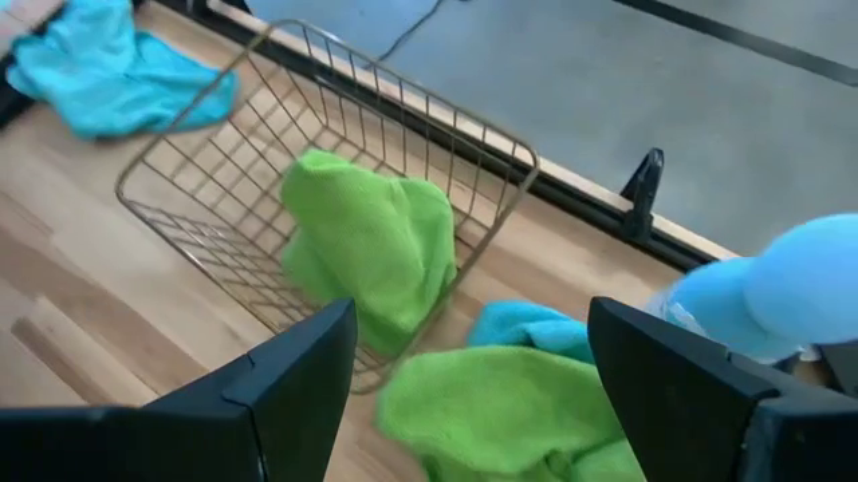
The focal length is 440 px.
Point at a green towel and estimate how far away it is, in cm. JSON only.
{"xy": [370, 248], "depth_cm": 34.3}
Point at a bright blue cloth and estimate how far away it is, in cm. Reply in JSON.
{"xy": [117, 82], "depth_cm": 52.8}
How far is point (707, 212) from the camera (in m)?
1.327
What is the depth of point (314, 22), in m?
1.761
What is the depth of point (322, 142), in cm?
49.7
